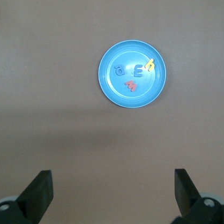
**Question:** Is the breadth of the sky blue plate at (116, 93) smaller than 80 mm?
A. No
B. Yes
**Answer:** A

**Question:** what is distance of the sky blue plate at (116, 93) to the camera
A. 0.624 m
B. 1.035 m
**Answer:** A

